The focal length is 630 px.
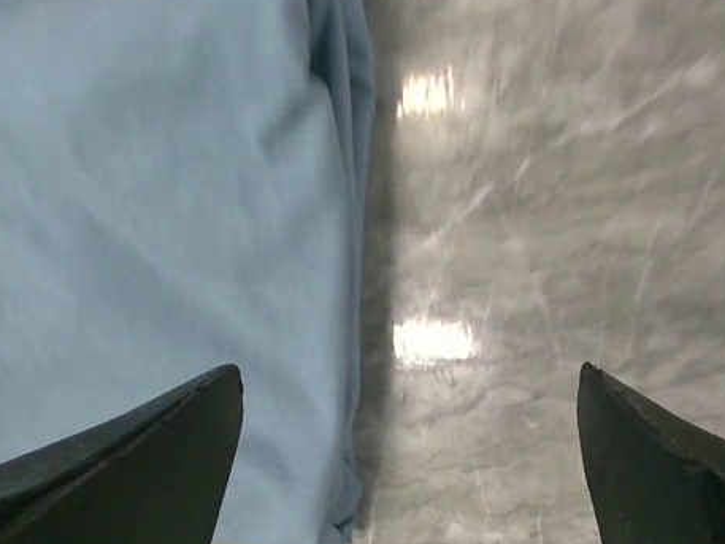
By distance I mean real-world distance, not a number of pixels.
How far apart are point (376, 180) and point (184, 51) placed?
74mm

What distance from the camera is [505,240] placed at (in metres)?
0.213

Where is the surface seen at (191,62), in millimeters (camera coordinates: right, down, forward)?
(-49, -60, 190)

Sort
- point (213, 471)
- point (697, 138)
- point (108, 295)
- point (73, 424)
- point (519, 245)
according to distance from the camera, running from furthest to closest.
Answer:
point (73, 424), point (108, 295), point (519, 245), point (697, 138), point (213, 471)

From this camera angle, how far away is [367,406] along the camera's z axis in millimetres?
245

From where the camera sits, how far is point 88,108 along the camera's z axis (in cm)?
20.8

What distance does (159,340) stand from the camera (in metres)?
0.235

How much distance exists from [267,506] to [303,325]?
0.236 feet

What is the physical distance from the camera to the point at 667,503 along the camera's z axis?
87 millimetres

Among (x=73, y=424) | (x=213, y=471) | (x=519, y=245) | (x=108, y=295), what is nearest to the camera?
(x=213, y=471)

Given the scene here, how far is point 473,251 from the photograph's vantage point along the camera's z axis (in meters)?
0.218

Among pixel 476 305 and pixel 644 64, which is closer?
pixel 644 64

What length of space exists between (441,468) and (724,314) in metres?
0.117

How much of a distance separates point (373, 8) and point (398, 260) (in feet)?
0.282

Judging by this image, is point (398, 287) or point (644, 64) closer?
point (644, 64)

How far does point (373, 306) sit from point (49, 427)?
0.465 ft

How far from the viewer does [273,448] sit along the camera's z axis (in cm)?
22.8

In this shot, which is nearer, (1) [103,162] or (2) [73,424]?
(1) [103,162]

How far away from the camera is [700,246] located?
191 mm

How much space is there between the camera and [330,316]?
0.214m

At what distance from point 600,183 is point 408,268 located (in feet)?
0.239

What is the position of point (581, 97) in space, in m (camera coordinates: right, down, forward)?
(0.070, -0.056, 0.195)

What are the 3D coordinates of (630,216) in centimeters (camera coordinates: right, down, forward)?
(8.7, -1.8, 19.7)
